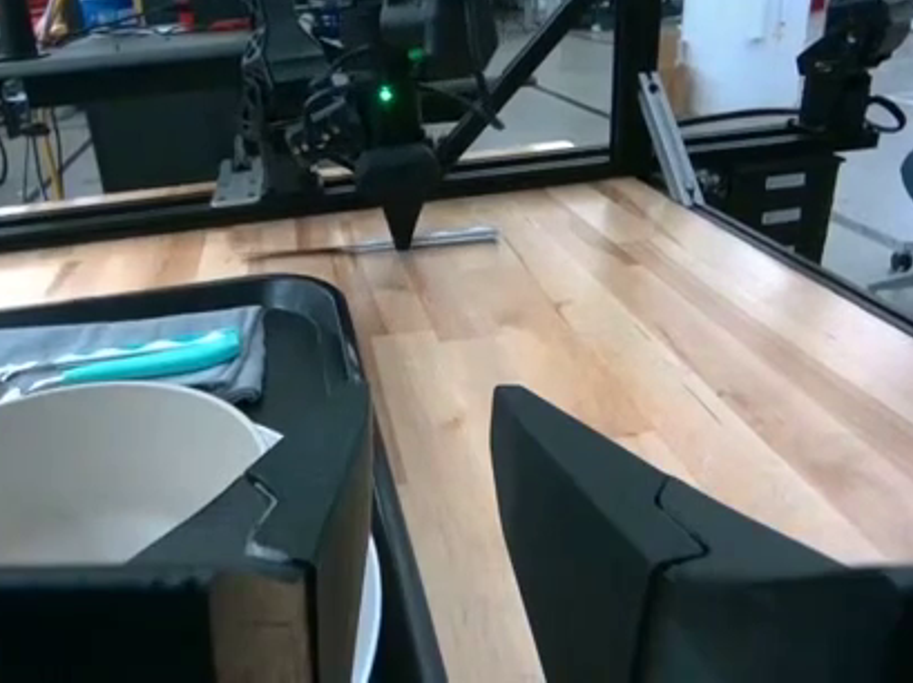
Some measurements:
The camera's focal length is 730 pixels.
To get the tool pointing straight at the plate at (27, 469), which way do I go and by how much (millimetres)? No need to be exact. Return JSON. Use signs: + is right and down. Answer: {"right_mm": -168, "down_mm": 137}
What is the projected distance from the fingertips to the plate at (27, 469) along the approach direction (millimetres)? No need to be exact. Return JSON. Answer: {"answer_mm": 188}
